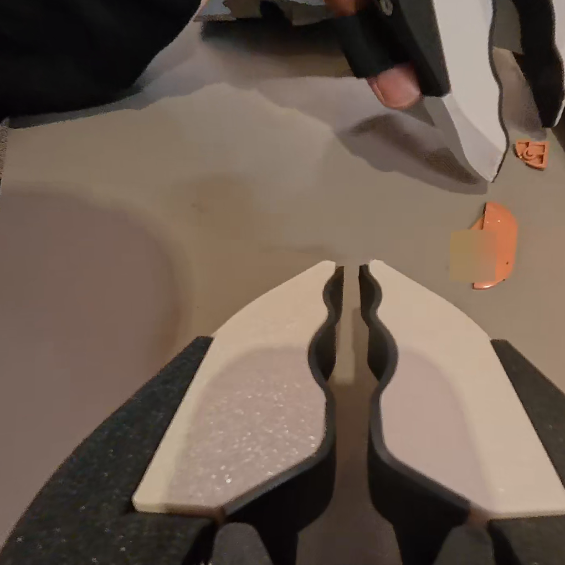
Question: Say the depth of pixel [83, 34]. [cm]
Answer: 26.0 centimetres, roughly.

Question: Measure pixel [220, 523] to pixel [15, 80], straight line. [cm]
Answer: Best guess: 29.5 centimetres.

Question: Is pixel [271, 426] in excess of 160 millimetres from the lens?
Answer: No

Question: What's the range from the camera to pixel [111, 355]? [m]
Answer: Somewhere near 0.220 metres.

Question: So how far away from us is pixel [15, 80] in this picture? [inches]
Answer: Around 11.1 inches.

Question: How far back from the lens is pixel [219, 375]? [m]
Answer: Pixel [219, 375] sits about 0.087 metres away.

